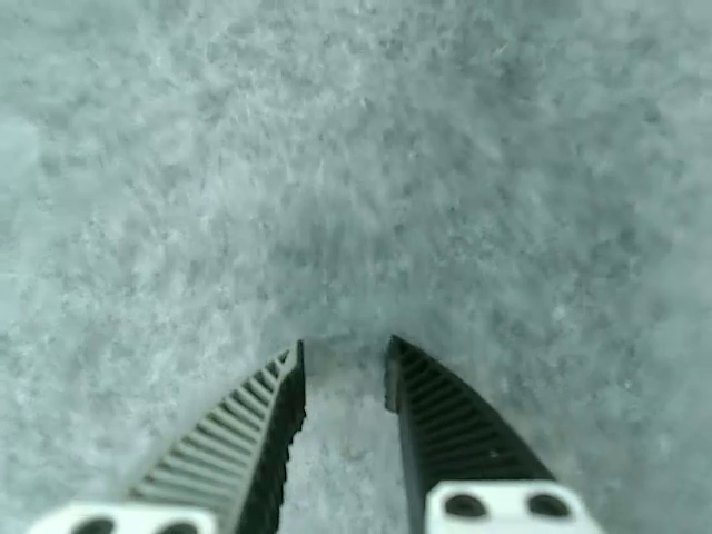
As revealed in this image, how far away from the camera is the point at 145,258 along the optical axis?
0.121m

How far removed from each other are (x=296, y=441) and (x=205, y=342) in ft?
0.113

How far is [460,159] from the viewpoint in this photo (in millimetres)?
121

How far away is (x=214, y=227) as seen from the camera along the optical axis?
121mm

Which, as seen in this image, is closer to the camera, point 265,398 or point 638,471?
point 265,398

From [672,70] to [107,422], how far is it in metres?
0.162

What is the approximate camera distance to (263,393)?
10.4 centimetres

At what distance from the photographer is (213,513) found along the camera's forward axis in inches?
2.94

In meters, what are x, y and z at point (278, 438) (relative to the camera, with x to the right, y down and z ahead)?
(-0.015, 0.034, 0.099)

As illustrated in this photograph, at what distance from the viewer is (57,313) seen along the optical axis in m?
0.122

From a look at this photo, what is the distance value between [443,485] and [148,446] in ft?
0.273

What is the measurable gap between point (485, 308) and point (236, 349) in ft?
0.206

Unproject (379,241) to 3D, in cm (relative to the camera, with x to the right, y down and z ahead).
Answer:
(0.6, -0.6, 12.3)

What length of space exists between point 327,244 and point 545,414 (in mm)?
71

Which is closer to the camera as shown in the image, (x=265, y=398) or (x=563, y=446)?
(x=265, y=398)

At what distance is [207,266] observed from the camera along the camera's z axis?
0.122 meters

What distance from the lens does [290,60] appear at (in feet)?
0.384

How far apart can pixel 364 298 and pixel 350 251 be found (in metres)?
0.012

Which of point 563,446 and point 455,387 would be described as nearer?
point 455,387

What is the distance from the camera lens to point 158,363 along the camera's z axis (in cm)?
12.5

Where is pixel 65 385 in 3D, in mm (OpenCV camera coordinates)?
(-71, 29, 125)
